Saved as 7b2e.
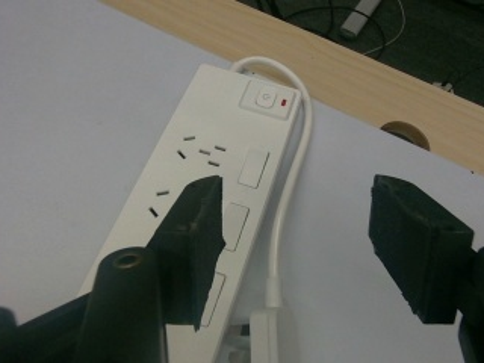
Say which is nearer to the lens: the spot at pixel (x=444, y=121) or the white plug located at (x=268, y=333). The white plug located at (x=268, y=333)
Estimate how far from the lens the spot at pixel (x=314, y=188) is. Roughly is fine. 24 centimetres
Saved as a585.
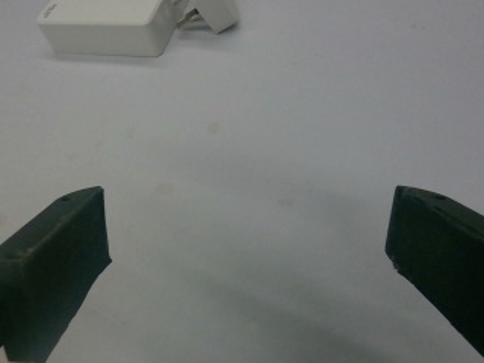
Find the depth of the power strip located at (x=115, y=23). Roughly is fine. 20 centimetres
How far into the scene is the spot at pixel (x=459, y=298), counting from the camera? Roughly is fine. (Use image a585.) 8 centimetres
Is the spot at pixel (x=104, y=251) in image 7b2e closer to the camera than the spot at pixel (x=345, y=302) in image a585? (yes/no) No
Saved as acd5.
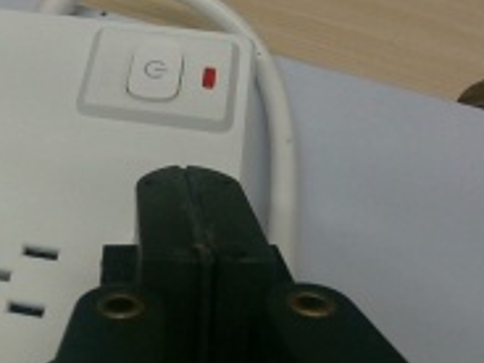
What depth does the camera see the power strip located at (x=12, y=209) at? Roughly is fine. 12 centimetres
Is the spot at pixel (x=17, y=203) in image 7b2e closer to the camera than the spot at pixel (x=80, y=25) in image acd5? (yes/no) No
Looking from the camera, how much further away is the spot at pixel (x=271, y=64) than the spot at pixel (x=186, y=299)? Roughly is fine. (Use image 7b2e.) 21 centimetres
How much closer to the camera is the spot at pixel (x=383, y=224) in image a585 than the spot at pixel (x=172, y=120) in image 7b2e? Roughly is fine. 10 centimetres
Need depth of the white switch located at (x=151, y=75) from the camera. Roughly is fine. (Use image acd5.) 14 centimetres
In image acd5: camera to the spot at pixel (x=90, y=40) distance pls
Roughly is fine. 15 centimetres
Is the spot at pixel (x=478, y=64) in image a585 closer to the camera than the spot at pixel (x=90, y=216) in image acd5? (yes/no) No
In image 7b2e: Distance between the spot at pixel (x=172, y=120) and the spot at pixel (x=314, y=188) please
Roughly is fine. 11 centimetres
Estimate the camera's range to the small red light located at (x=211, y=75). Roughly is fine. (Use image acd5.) 15 centimetres
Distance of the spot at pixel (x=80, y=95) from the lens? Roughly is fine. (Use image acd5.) 14 centimetres
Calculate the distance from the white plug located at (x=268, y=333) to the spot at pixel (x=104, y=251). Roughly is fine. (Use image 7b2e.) 11 centimetres
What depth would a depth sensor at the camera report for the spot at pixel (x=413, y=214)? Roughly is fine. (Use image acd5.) 16 centimetres
